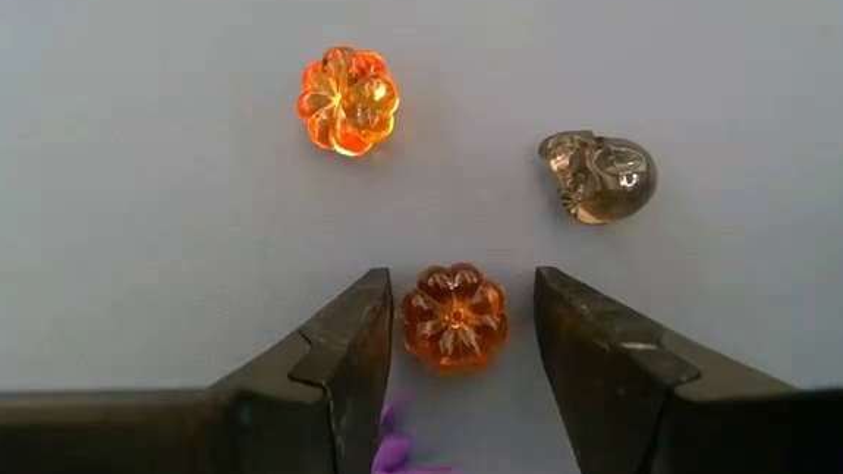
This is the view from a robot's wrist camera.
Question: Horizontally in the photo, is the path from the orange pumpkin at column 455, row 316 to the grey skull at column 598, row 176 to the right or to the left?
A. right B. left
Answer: A. right

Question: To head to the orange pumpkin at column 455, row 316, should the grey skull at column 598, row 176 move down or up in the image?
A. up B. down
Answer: B. down

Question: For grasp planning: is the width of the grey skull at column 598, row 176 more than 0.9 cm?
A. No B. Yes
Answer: B. Yes

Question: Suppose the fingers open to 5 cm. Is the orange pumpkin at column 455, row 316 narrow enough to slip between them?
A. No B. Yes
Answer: B. Yes

